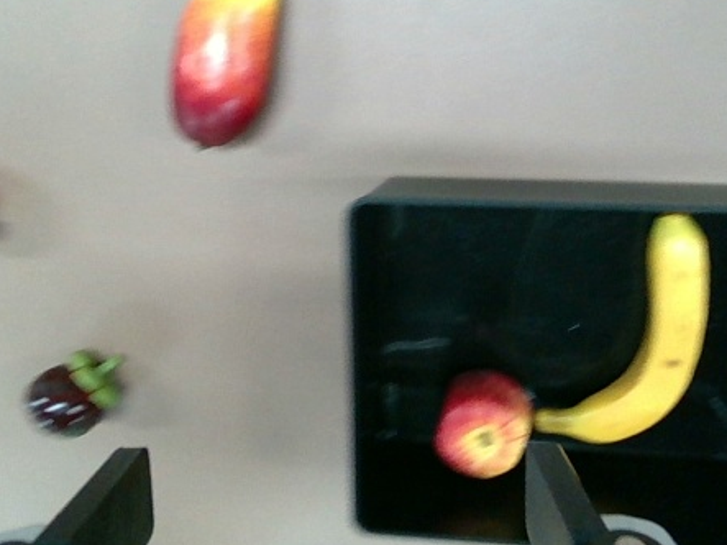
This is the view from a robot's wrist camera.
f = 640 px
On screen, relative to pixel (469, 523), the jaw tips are higher.
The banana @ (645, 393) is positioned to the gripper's right.
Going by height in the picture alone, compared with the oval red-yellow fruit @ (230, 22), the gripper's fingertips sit lower.
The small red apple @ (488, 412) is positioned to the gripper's right.
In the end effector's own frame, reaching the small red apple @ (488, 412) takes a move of 3.3 inches to the right, 3.9 inches down and 10.8 inches forward.
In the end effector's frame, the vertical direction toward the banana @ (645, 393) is down.
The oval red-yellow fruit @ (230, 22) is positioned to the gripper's left.
